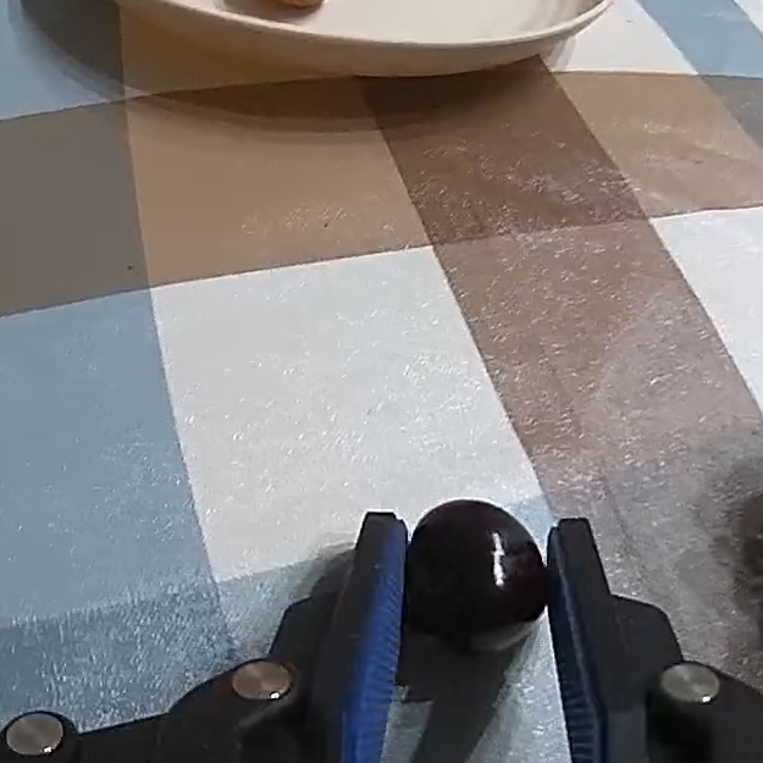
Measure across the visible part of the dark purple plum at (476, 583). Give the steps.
Real size ≈ 2.5 cm
Endpoints: (474, 652), (480, 500)
Size in pixels = √((480 - 474)² + (652 - 500)²) = 152 px
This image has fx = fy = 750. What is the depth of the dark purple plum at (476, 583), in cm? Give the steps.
Depth = focal length · real size / size in pixels = 750 · 2.5 / 152 = 12.3 cm
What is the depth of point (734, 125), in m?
0.249
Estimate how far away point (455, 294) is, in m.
0.172
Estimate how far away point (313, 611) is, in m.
0.101
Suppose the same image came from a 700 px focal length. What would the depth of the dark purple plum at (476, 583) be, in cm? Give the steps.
Depth = focal length · real size / size in pixels = 700 · 2.5 / 152 = 11.5 cm
